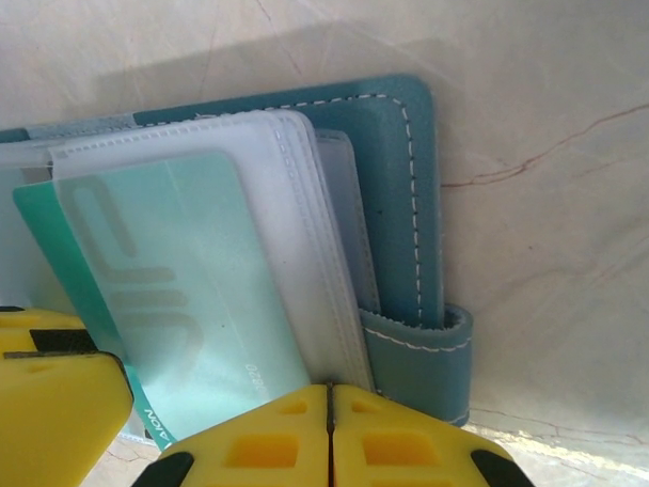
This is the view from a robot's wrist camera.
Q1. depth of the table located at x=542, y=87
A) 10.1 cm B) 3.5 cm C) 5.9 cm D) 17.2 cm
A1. C

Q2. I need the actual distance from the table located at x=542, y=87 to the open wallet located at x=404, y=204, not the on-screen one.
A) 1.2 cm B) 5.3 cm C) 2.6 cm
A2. C

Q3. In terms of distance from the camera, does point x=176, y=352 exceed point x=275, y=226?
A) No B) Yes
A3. B

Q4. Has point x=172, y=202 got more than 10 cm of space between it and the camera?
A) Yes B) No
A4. B

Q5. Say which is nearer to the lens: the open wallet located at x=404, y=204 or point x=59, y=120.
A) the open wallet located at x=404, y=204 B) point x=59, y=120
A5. A

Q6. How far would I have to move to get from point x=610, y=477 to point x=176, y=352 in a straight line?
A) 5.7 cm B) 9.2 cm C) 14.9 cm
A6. B

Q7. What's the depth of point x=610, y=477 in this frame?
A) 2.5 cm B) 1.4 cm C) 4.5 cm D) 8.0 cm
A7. D

